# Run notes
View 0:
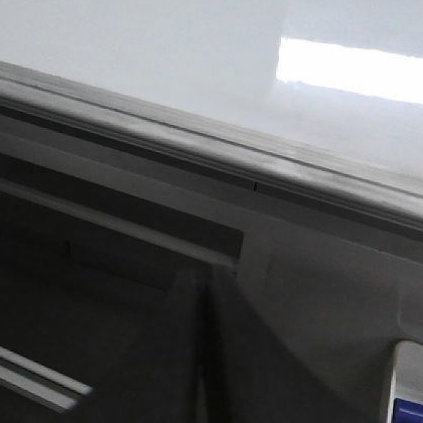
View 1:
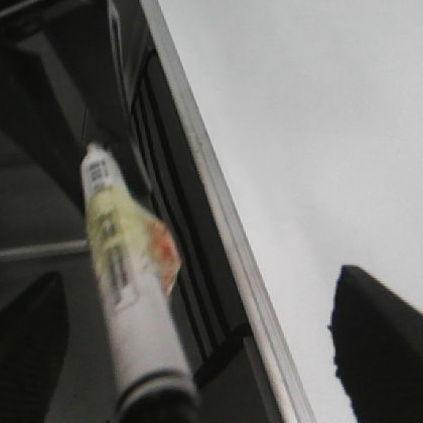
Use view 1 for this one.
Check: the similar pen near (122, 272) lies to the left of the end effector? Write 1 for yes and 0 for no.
1
